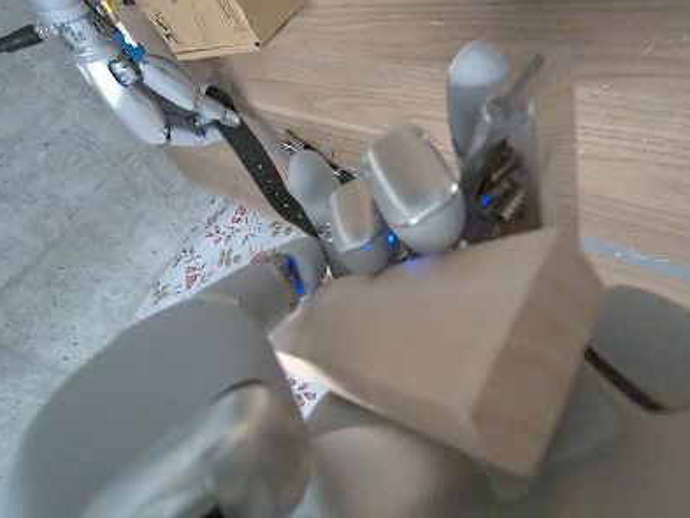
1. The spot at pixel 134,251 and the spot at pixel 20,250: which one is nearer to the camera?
The spot at pixel 20,250, by the look of it.
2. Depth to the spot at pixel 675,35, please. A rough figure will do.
Maybe 19 cm.
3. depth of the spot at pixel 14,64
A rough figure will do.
Around 76 cm.
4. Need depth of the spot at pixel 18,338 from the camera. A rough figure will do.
Maybe 91 cm.
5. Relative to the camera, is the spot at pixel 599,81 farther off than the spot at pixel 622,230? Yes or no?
no
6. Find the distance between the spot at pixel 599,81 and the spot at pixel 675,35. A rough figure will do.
4 cm
